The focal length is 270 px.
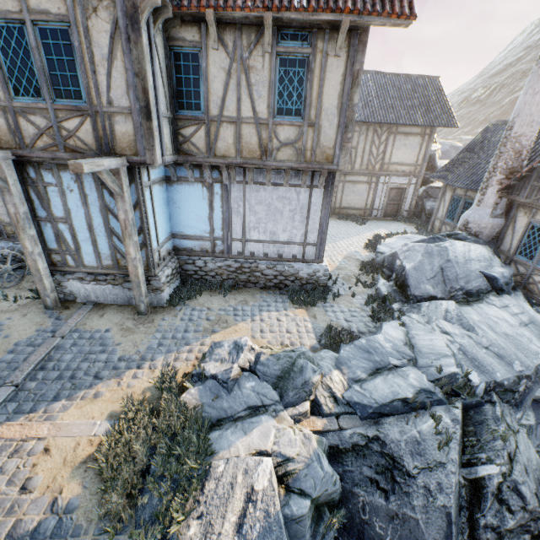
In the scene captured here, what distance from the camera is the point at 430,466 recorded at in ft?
14.2

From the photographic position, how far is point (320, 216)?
8.34 meters

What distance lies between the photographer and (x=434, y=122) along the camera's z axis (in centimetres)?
1602

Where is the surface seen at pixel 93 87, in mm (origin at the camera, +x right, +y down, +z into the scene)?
(-3631, -3753, 5547)

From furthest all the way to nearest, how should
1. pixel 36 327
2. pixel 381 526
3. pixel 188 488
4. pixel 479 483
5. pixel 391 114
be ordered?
pixel 391 114 → pixel 36 327 → pixel 479 483 → pixel 381 526 → pixel 188 488

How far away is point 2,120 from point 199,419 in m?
7.50

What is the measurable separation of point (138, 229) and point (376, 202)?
15943 mm

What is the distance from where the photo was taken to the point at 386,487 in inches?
167

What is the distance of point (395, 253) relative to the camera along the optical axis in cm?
1031

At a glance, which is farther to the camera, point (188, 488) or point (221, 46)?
point (221, 46)

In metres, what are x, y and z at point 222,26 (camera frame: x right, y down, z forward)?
(-1.05, -5.38, 5.97)

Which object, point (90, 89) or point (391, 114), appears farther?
point (391, 114)

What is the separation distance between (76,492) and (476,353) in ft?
27.0

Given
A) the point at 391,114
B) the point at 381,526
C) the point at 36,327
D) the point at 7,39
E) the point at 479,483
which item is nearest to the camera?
the point at 381,526

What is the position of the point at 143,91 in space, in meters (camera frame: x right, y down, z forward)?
(-2.61, -3.67, 5.55)

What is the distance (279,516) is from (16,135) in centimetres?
880

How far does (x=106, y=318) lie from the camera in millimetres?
7402

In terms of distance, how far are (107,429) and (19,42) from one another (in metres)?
7.50

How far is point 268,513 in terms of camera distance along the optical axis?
3551 millimetres

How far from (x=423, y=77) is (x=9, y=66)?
2142cm

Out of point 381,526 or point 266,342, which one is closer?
point 381,526

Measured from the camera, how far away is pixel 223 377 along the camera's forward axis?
5.11m

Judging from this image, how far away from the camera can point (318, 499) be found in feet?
12.8
